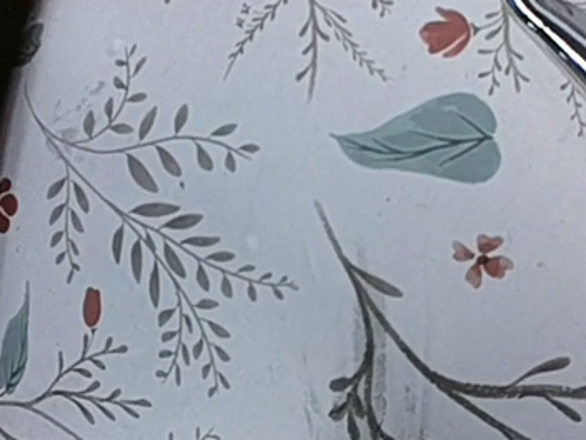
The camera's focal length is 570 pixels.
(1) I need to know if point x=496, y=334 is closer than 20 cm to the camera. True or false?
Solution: True.
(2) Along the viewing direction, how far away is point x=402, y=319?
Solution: 10.9 cm.
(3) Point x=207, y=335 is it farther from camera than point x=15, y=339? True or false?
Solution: False.
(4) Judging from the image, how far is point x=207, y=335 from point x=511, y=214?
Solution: 6.9 cm.
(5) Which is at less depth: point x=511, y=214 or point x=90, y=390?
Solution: Point x=511, y=214.
